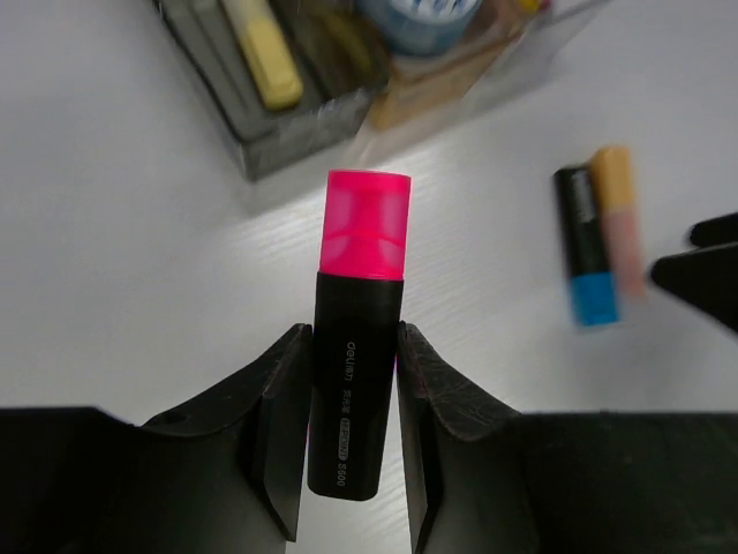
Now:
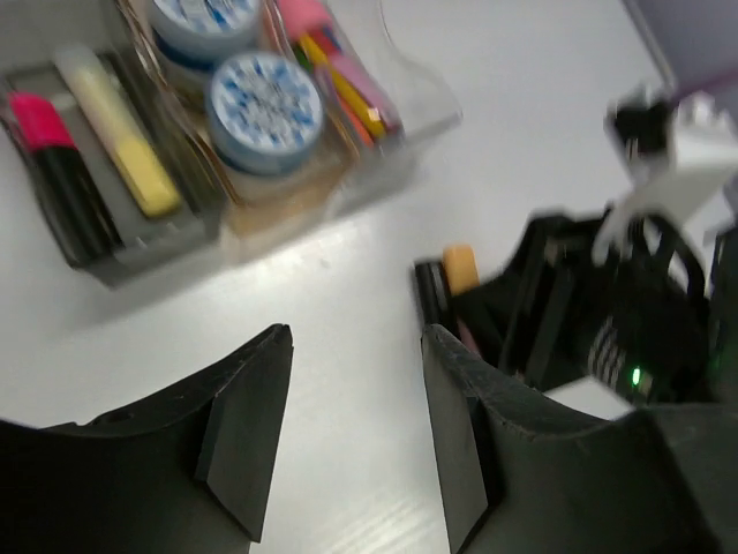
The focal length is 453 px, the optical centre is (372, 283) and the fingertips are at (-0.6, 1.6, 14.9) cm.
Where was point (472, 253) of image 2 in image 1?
[627, 156]
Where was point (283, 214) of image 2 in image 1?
[423, 105]
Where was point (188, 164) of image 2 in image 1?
[325, 51]
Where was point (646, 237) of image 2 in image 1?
out of view
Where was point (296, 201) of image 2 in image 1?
[441, 88]
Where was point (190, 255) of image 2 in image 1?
[325, 151]
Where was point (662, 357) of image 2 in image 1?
out of view
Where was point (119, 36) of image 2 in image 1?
out of view
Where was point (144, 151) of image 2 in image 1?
[277, 35]
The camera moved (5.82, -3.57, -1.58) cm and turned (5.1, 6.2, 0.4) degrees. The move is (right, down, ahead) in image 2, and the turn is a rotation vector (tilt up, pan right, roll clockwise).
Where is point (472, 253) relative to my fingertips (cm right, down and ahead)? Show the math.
In image 1: (627, 156)
Lens distortion: small
With the camera's turn undone = (627, 156) rotated by (-5.1, -6.2, -0.4) degrees = (561, 202)
Shift in x = 561 - 472 = 89 px
Pixels from centre = 561 - 372 = 189 px
Depth = (focal length * move right - pixels from centre * move ahead) / shift = (453 * 5.82 - 189 * (-1.58)) / 89 = (2636.46 - (-298.62)) / 89 = 2935.08 / 89 = 33.0 cm
Right of the camera = (x - centre x) * depth / focal length = (472 - 372) * 33.0 / 453 = 7.3 cm
Down from the camera = (y - centre y) * depth / focal length = (253 - 283) * 33.0 / 453 = -2.2 cm
Offset = (right, down, depth) - fingertips = (7.3, -2.2, 33.0) - (-0.6, 1.6, 14.9) = (7.9, -3.8, 18.1) cm
If I closed now, would that point be between the fingertips? no
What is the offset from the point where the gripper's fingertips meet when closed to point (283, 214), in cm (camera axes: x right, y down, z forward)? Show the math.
In image 1: (423, 105)
Lens distortion: small
With the camera's turn undone = (423, 105) rotated by (-5.1, -6.2, -0.4) degrees = (372, 151)
Shift in x = 372 - 283 = 89 px
Pixels from centre = 372 - 372 = 0 px
Depth = (focal length * move right - pixels from centre * move ahead) / shift = (453 * 5.82 - 0 * (-1.58)) / 89 = (2636.46 - 0) / 89 = 2636.46 / 89 = 29.6 cm
Right of the camera = (x - centre x) * depth / focal length = (283 - 372) * 29.6 / 453 = -5.8 cm
Down from the camera = (y - centre y) * depth / focal length = (214 - 283) * 29.6 / 453 = -4.5 cm
Offset = (right, down, depth) - fingertips = (-5.8, -4.5, 29.6) - (-0.6, 1.6, 14.9) = (-5.2, -6.1, 14.7) cm
If I closed now, would that point be between the fingertips? no
